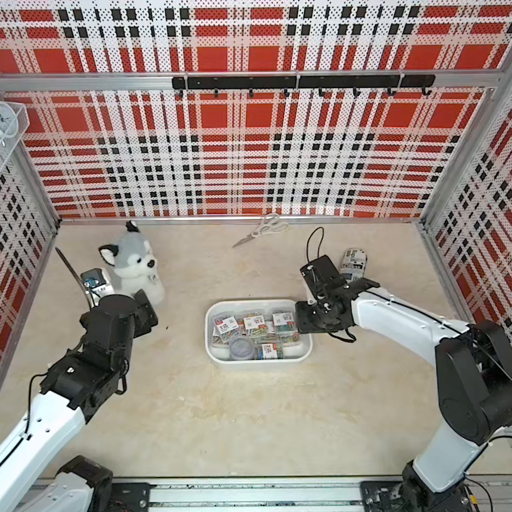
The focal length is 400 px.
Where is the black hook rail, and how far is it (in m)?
(284, 82), 0.904 m
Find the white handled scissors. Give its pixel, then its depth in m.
(270, 222), 1.226 m
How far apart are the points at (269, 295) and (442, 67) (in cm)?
68.2
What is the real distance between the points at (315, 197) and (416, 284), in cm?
39.4
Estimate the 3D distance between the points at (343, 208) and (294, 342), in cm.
52.8
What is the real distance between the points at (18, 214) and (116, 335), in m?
0.698
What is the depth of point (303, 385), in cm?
90.3
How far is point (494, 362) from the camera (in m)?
0.512
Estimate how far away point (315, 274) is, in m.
0.764
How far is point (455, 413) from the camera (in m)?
0.496
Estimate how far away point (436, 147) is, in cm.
108.9
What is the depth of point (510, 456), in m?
0.814
